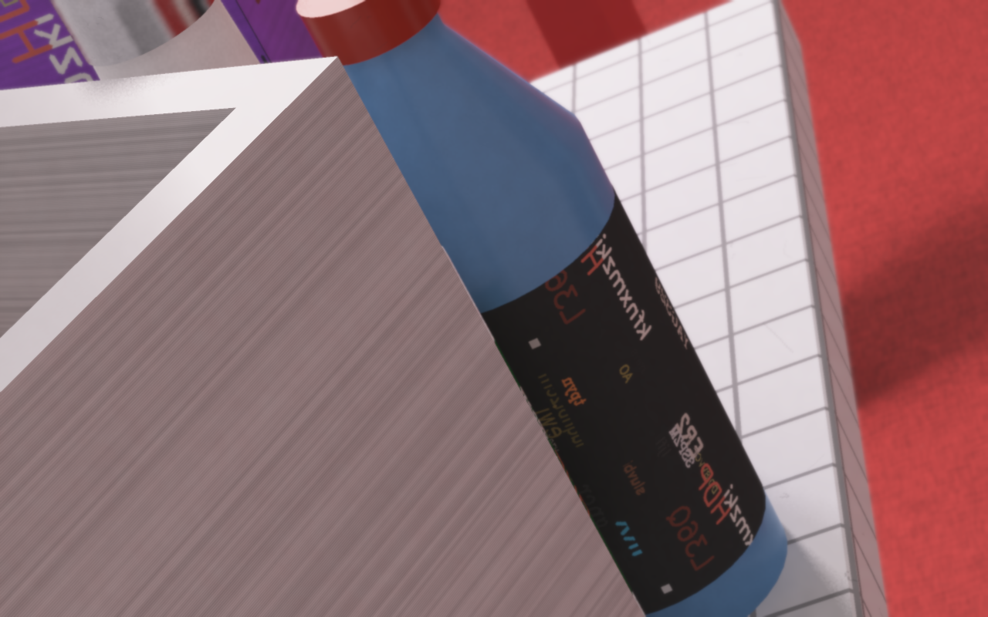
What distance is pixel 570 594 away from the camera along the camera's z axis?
1.501ft

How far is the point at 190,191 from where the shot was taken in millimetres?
394

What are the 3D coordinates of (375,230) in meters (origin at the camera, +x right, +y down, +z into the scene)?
(-0.020, -0.013, 0.420)

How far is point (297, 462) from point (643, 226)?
1.319 feet

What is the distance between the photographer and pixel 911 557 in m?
1.875

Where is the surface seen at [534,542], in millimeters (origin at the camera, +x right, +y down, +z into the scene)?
(7, 43, 450)

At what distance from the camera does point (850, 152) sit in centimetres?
243.3

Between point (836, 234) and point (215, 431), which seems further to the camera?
point (836, 234)

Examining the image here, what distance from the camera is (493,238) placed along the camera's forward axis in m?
0.548

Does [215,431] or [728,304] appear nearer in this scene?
[215,431]

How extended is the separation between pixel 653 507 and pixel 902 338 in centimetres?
157.0

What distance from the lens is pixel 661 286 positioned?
1.931ft

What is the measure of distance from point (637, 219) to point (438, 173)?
262 millimetres

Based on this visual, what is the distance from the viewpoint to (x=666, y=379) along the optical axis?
0.581 m

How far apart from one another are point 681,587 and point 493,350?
0.173m

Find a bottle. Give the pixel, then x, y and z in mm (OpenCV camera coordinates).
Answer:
(567, 305), at (17, -1, 560)

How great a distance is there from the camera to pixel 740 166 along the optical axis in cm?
80.1

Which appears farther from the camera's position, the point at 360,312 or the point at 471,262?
the point at 471,262
